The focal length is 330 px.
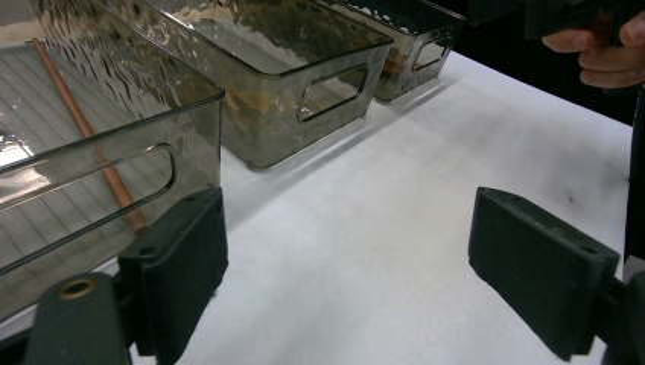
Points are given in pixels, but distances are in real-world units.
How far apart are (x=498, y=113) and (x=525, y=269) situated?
38.9 cm

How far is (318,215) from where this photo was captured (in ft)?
0.733

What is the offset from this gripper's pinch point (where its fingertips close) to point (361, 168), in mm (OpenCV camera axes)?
(22, -20, 157)

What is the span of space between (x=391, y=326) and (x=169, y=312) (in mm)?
138

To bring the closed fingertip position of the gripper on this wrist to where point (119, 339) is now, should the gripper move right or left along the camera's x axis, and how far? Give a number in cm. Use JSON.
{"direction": "left", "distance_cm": 4.0}

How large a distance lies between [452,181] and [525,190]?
74 mm

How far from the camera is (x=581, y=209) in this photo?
296 millimetres

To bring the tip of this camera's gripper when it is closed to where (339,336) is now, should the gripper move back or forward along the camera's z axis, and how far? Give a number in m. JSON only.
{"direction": "forward", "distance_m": 0.053}

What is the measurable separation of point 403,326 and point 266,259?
0.084m

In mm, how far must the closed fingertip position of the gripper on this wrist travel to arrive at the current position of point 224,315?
95

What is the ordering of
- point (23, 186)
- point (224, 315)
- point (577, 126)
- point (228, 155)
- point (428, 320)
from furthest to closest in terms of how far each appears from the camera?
point (577, 126) > point (228, 155) > point (428, 320) > point (224, 315) > point (23, 186)

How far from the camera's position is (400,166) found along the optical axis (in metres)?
0.284

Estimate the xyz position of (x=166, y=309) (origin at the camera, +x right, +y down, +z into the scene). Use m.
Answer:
(-0.031, 0.025, 0.066)

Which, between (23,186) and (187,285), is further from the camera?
(23,186)

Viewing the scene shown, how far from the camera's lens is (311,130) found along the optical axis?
262mm

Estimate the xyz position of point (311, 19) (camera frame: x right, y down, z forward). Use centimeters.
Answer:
(-1.2, -16.6, 33.4)

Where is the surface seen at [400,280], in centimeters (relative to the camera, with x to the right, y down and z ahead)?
(4.7, 5.9, 19.8)

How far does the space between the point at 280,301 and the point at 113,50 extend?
7.97 inches

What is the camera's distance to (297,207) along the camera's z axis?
0.224 meters

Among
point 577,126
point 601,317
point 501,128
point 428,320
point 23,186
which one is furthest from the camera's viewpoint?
point 577,126

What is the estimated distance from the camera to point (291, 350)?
15.7cm

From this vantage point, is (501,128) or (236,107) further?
(501,128)

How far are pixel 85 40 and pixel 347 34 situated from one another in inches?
8.45

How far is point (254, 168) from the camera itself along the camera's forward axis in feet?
0.796

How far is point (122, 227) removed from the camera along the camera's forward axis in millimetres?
162

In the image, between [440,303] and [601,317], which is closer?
[601,317]

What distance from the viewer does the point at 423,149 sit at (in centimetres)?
31.1
